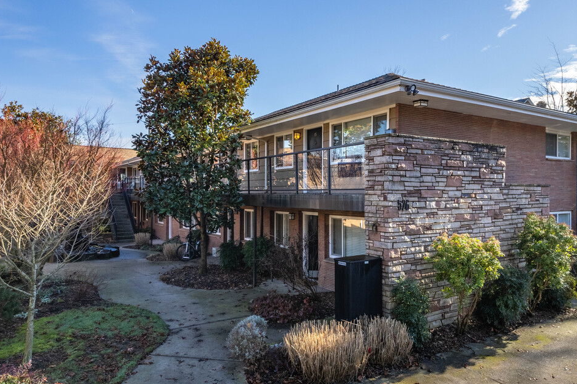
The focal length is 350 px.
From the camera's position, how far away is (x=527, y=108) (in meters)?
9.92

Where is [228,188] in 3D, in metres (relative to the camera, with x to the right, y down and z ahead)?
(-1.95, -0.12, 11.48)

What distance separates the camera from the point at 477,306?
24.6 ft

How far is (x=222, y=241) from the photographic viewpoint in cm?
1735

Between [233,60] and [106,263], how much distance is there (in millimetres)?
11112

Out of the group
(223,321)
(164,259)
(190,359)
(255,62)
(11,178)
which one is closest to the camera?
(190,359)

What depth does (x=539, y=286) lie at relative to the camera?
25.1 ft

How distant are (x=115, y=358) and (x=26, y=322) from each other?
3582 mm

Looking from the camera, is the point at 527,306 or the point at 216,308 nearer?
the point at 527,306

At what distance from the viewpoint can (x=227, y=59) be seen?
37.3 ft

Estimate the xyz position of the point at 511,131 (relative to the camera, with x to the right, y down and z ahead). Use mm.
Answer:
(7464, -2043, 11271)

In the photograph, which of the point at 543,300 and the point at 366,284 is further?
the point at 543,300

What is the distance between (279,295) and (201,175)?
4.83 meters

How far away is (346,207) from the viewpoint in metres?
7.50

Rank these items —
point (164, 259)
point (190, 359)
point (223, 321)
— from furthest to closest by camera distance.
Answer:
point (164, 259), point (223, 321), point (190, 359)

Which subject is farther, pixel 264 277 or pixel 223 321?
pixel 264 277

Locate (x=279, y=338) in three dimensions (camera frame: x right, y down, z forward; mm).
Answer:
(-157, 2866, 6876)

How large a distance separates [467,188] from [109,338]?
7884 mm

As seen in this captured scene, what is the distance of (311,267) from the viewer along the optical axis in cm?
1136

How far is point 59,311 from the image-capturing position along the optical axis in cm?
877

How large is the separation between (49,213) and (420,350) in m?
6.56

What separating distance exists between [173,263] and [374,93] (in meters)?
11.9

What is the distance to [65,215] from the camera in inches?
267
